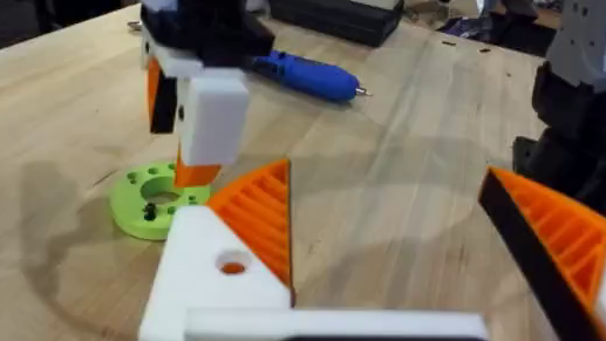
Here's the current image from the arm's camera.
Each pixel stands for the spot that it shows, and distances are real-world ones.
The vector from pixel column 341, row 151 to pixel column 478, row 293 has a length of eight inches.
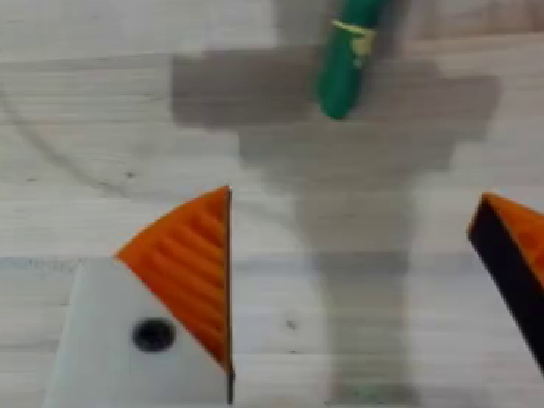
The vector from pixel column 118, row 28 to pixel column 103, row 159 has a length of three inches.
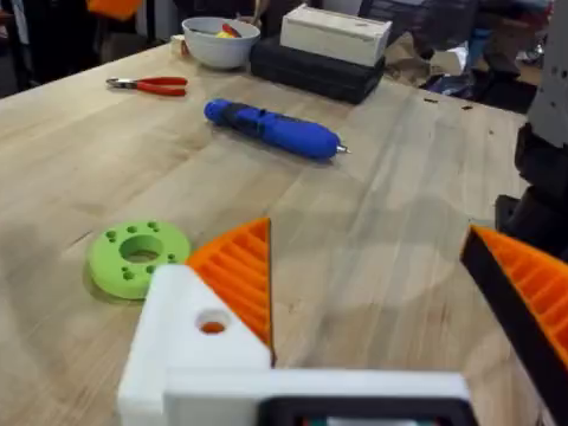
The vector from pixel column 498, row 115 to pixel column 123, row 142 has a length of twenty-eight inches.
